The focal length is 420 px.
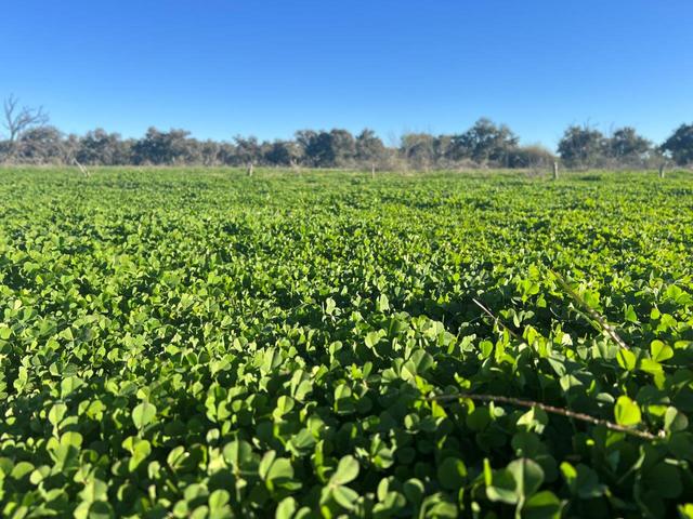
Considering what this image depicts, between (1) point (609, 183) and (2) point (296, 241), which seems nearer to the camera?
(2) point (296, 241)

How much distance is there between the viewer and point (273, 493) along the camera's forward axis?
1171 mm

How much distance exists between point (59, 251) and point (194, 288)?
2992 mm

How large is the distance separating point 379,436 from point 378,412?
22 cm

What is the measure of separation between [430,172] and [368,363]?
1253 inches

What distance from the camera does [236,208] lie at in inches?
454

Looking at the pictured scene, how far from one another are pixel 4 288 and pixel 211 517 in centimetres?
427

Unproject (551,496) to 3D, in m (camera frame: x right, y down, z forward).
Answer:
(0.45, 0.52, 0.92)

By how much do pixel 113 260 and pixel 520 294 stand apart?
15.4 ft

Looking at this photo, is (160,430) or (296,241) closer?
(160,430)

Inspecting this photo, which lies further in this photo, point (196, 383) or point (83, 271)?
point (83, 271)

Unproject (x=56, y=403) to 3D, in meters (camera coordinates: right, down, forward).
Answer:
(-1.22, 0.61, 1.75)

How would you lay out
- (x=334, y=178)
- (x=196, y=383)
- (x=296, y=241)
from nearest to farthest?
(x=196, y=383)
(x=296, y=241)
(x=334, y=178)

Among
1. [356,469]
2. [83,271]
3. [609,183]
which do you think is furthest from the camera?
[609,183]

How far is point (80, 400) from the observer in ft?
6.08

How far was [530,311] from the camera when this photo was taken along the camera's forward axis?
2.73m

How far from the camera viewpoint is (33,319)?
326 cm

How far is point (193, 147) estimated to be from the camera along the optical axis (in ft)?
235

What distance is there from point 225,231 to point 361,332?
19.3 feet

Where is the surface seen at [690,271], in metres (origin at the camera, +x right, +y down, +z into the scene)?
(3.43, 0.12, 4.15)

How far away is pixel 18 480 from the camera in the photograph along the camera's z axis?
1344 mm

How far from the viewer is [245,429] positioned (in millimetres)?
1500

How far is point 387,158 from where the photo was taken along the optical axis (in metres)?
55.2
